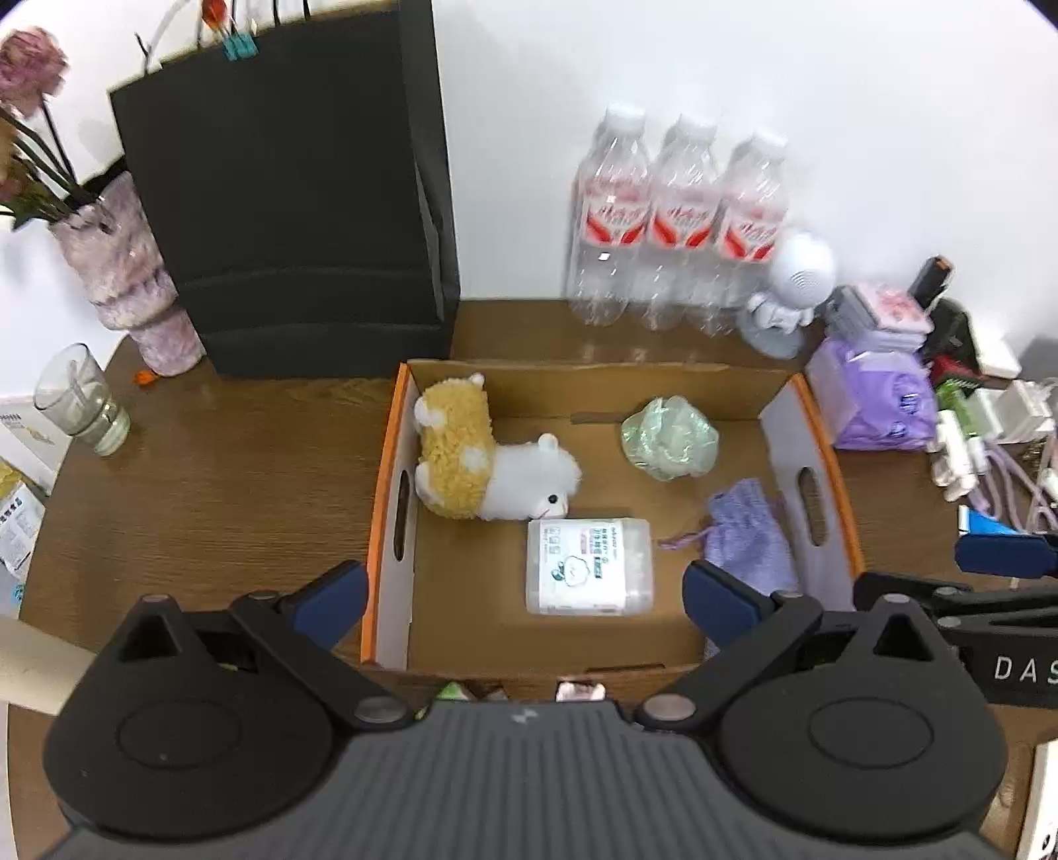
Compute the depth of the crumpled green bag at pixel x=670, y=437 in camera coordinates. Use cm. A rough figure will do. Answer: ~36cm
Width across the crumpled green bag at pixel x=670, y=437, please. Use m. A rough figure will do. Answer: ~0.07m
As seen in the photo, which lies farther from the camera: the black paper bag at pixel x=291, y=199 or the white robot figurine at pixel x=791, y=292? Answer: the white robot figurine
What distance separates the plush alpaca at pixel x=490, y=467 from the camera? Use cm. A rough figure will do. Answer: ~34cm
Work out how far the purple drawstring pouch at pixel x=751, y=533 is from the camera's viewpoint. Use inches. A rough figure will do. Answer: ~13in
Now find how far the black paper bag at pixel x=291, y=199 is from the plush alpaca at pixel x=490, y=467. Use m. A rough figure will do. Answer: ~0.25m
